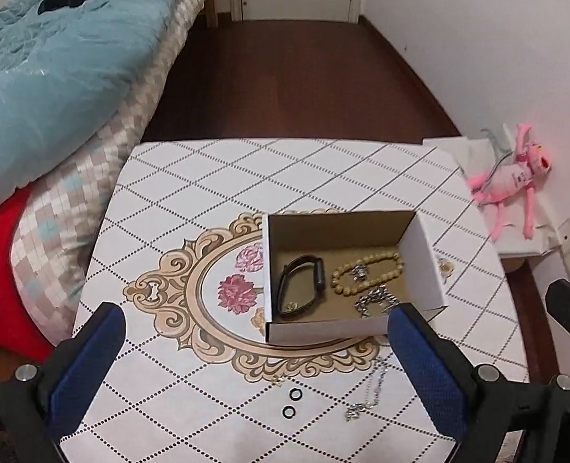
> How far from the camera would you say point [140, 398] is (mm)?
~276mm
> The pink plush toy at [512, 181] is it farther from camera than the black wristband at [301, 285]?
yes
> Tell me how far it is between the table at [199, 196] and the open cardboard box at [426, 258]. Measure in mm.
~301mm
> Find the depth of the table at [199, 196]. Measure in mm.
~428mm
